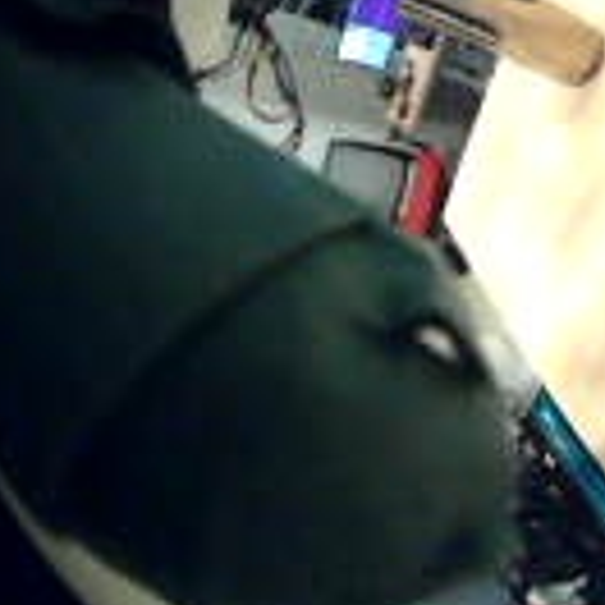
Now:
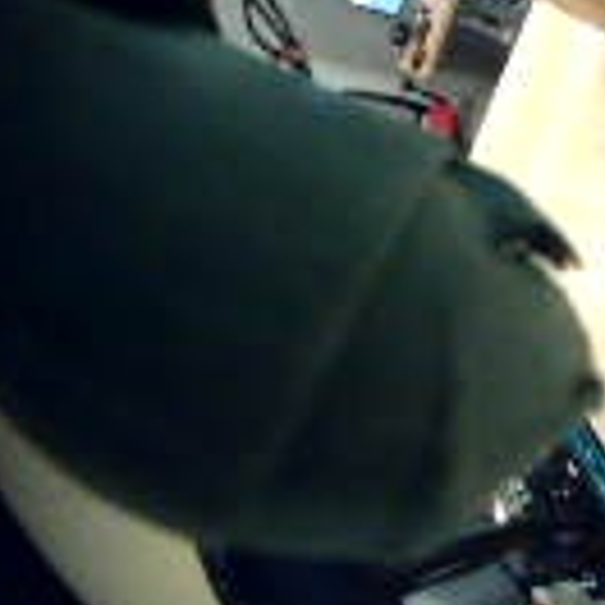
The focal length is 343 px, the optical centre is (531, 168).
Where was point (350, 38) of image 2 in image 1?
[341, 92]
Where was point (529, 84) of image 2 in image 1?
[499, 127]
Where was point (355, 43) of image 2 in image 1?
[345, 97]
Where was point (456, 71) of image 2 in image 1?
[438, 120]
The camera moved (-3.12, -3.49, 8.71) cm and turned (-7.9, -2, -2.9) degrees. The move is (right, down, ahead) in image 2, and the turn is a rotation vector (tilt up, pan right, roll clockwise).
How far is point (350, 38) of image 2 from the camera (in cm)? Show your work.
In image 1: (341, 92)
Lens distortion: too large to triangulate
Estimated depth ≈ 202.0 cm
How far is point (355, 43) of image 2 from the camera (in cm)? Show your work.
In image 1: (345, 97)
Lens distortion: too large to triangulate
Estimated depth ≈ 204.3 cm
